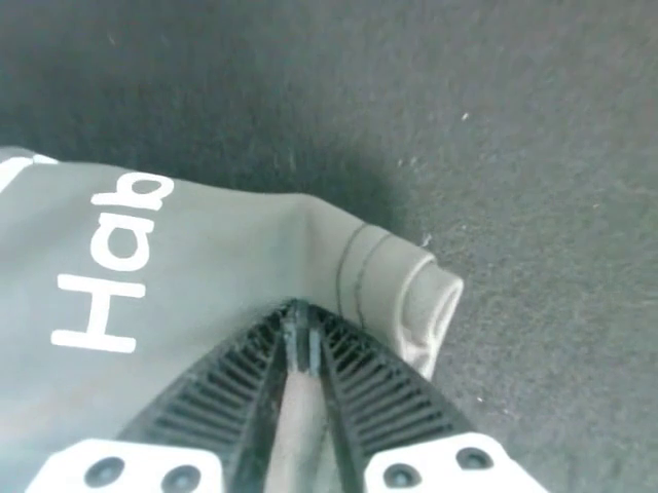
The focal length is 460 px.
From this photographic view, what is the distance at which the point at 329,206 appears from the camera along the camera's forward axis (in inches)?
5.03

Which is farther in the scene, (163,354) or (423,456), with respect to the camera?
(163,354)

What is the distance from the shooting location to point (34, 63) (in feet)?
0.470

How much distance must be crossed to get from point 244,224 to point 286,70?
5.1 centimetres

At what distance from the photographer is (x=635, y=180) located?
0.145 m

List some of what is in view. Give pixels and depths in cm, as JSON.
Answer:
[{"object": "rolled hem", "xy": [426, 302], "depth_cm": 12.0}]

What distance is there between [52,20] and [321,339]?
0.128m

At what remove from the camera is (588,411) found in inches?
5.90

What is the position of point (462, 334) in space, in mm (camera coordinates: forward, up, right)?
(149, -28, 37)

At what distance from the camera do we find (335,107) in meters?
0.144

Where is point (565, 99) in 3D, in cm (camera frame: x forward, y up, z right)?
(14.1, 4.5, 6.6)

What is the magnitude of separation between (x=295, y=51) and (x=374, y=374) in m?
0.099

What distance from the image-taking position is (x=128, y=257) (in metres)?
0.133

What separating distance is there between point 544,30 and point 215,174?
109 mm

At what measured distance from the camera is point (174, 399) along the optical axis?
9.3 centimetres

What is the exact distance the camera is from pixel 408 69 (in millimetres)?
141

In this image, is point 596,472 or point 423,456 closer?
point 423,456

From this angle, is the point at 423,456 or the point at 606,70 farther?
the point at 606,70
